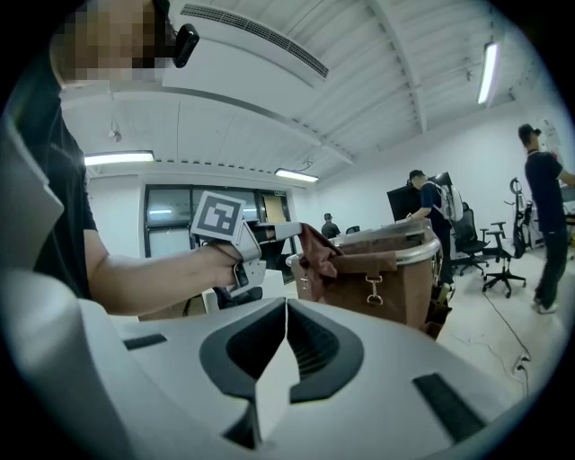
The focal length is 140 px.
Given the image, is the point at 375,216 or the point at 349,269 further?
the point at 375,216

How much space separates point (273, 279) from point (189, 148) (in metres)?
2.973

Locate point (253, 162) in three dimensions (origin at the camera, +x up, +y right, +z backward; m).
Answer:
(1.455, -0.750, -2.749)

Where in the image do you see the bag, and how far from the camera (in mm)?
(395, 286), 189 mm

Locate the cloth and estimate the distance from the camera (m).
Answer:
[321, 252], 0.265 m

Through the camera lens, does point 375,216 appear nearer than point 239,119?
No

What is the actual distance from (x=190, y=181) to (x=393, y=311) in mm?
3509

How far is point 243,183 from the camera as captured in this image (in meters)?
3.242

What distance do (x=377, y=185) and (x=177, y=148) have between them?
165.08 inches

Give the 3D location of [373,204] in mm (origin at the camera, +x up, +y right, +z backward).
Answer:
(591, 2062, -2959)

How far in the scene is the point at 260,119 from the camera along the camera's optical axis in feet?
4.934

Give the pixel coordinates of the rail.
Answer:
[429, 253]

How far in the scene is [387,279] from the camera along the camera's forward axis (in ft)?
0.651

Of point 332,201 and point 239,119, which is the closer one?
point 239,119

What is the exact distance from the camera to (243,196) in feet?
11.345

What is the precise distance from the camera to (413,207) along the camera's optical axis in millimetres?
1894

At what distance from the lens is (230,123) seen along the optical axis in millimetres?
1660

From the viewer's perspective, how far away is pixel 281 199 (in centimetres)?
395.7

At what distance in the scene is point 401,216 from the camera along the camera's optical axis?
82.39 inches

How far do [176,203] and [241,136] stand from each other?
2.032 metres
